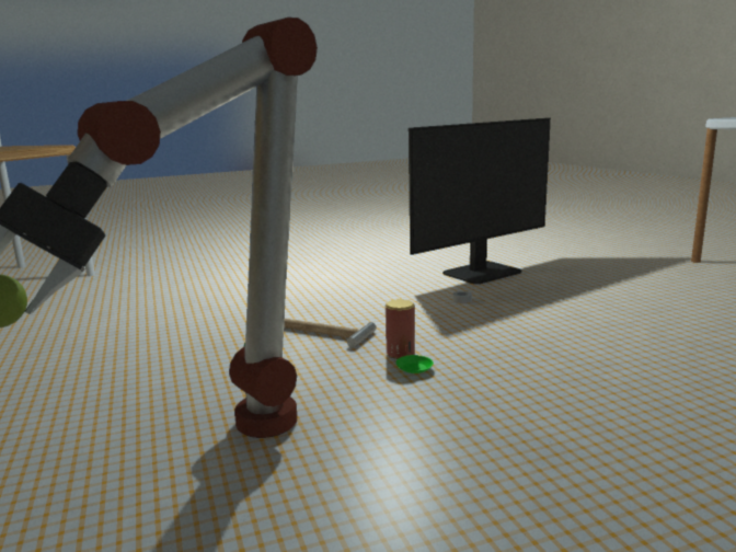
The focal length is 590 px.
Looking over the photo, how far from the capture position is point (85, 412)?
1121 mm

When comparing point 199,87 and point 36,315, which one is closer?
point 199,87

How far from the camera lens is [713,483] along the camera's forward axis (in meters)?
0.87

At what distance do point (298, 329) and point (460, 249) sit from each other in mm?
983

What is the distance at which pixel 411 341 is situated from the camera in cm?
131.3

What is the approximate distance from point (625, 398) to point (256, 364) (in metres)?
0.69

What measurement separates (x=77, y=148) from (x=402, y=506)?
2.184ft

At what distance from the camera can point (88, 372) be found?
129.4 cm

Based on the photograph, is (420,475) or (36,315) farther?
(36,315)

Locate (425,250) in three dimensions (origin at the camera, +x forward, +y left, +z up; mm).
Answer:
(1791, -173, 78)

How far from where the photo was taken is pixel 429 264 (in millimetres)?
2087

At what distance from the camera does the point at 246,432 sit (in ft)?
3.34

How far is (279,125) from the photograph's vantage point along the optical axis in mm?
934

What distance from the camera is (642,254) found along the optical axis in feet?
6.96

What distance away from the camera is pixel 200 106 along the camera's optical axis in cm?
85.3

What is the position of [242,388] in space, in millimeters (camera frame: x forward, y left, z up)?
(1023, 219, -196)

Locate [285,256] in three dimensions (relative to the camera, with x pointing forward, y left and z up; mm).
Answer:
(991, 139, 32)

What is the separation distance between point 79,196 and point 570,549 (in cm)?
77.7

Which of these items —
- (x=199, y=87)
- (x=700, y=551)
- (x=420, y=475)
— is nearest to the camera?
(x=700, y=551)

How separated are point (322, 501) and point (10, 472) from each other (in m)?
0.52

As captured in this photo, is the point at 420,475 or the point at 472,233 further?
the point at 472,233

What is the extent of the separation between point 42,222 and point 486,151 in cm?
139.0

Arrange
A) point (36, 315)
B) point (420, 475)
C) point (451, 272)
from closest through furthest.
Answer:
1. point (420, 475)
2. point (36, 315)
3. point (451, 272)
